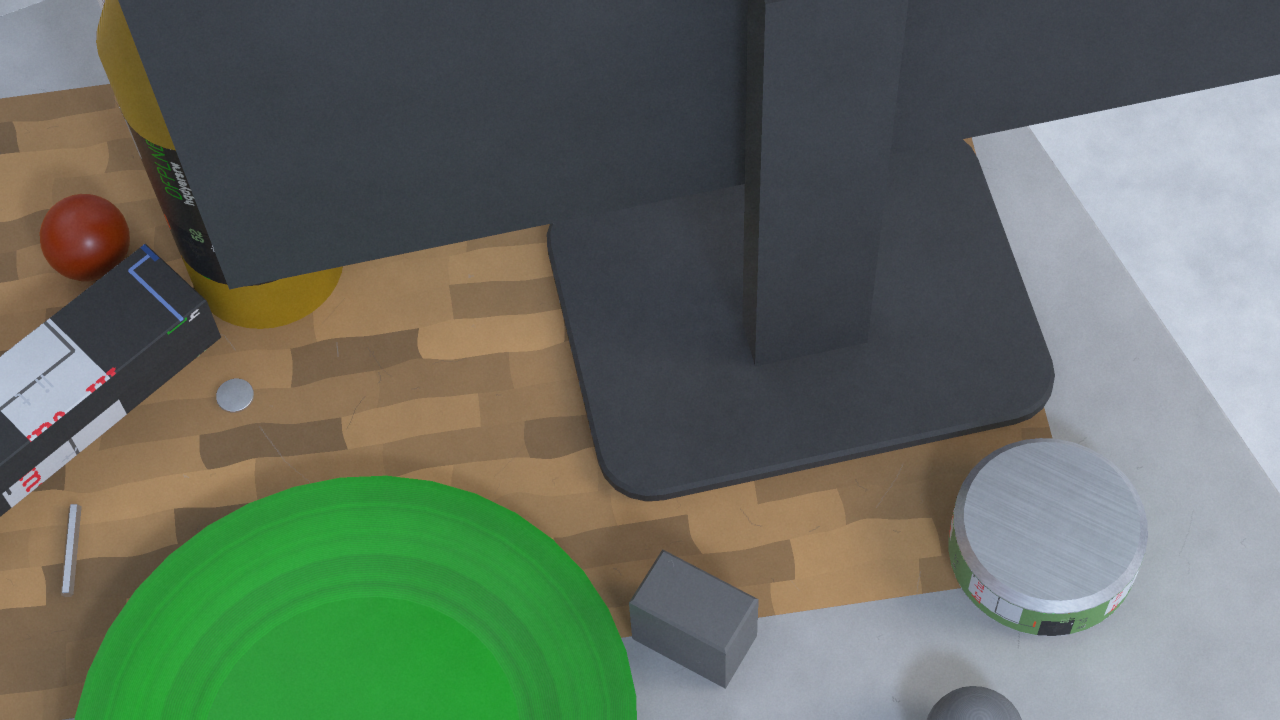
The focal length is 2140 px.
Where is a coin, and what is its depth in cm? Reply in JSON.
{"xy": [235, 395], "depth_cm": 102.4}
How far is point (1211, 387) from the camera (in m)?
1.824
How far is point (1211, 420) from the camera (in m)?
1.004
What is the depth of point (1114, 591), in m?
0.928
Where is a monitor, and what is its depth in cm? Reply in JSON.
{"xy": [671, 116], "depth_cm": 87.1}
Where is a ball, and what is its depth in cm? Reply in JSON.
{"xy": [84, 237], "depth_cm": 102.8}
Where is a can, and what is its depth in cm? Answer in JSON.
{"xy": [1047, 537], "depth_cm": 93.8}
